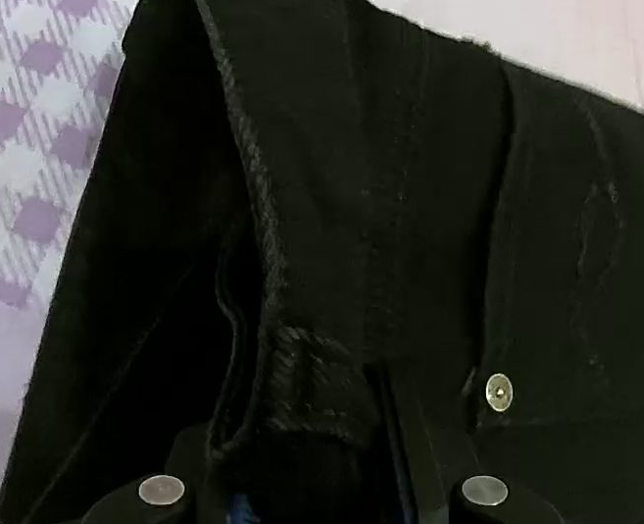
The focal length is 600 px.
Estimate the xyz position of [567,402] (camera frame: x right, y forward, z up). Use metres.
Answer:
(0.076, 0.174, -0.045)

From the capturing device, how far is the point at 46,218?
158mm

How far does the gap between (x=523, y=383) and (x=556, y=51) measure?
185 mm

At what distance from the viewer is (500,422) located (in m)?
0.166

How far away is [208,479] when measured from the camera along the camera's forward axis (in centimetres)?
8.5

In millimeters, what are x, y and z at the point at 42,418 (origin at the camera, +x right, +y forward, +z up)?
(-68, 134, -40)

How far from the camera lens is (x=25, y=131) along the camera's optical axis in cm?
16.1

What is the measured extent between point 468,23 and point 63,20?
175 mm

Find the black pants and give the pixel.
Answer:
(560, 240)

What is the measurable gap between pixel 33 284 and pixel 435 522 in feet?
0.406

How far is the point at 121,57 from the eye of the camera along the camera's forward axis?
0.179m

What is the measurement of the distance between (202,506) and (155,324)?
7.1 centimetres

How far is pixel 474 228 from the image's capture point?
175 millimetres

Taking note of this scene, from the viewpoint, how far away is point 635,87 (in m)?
0.299

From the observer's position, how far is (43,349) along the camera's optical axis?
0.467 feet
